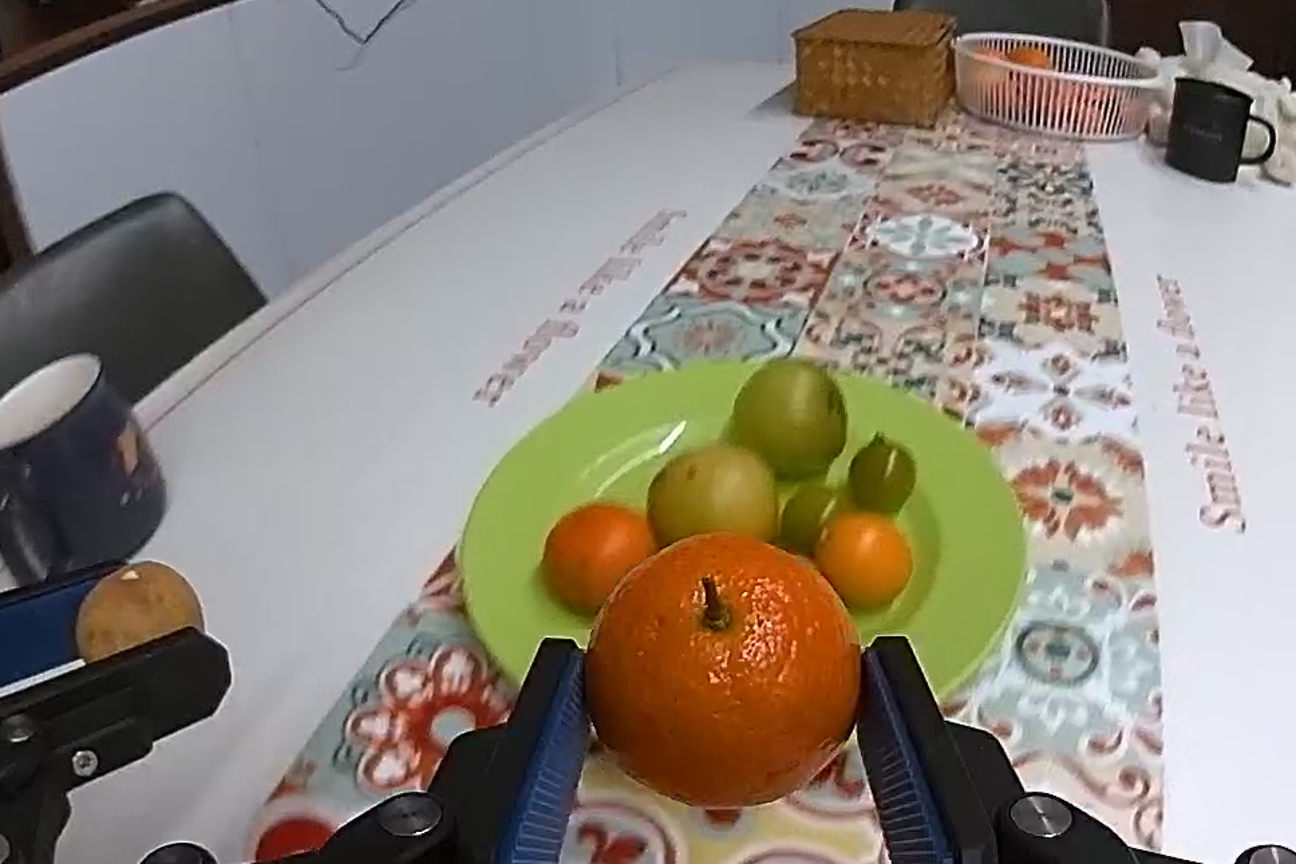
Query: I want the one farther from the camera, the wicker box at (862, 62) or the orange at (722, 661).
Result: The wicker box
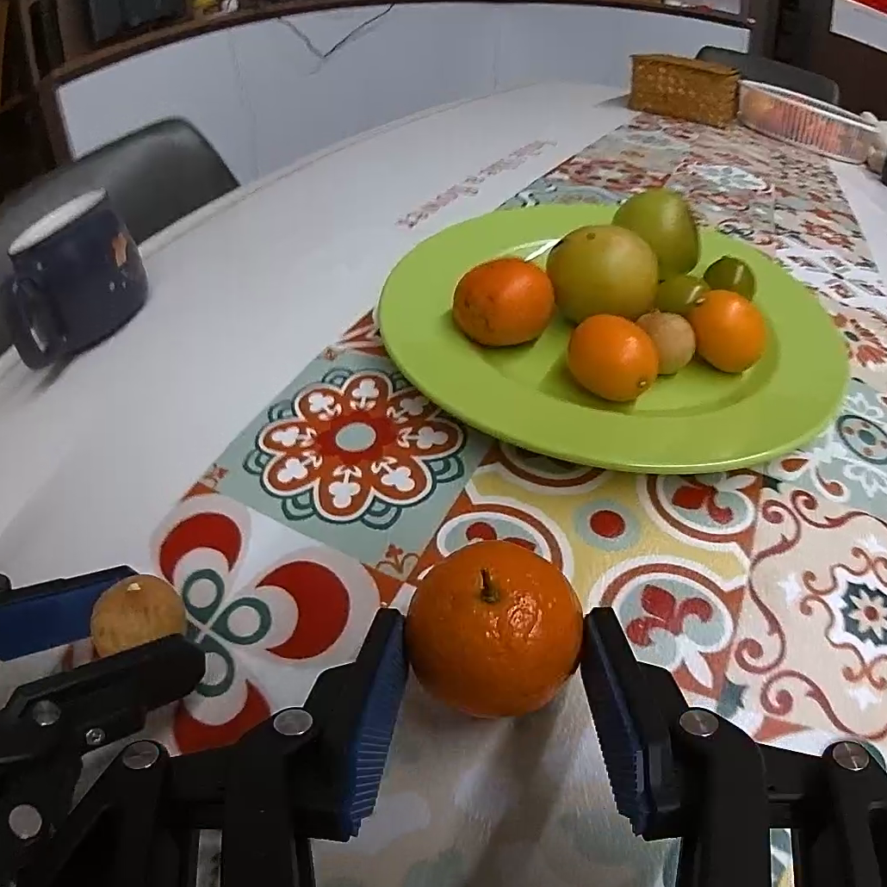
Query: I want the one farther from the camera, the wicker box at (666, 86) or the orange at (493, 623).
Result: The wicker box
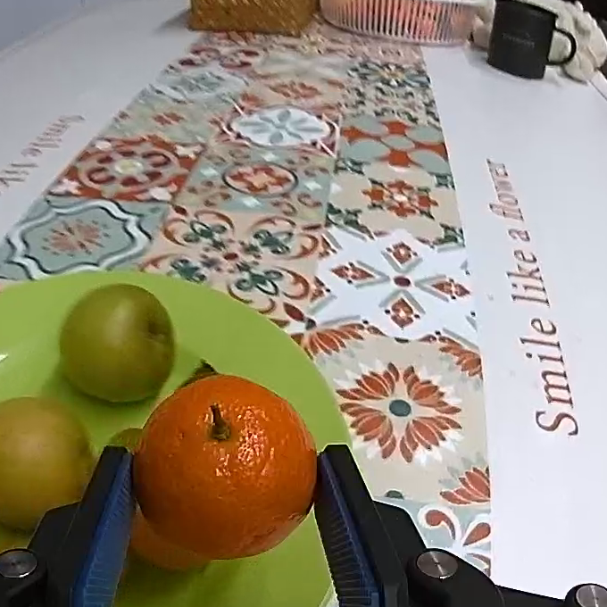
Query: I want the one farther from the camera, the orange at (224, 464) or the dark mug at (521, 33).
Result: The dark mug
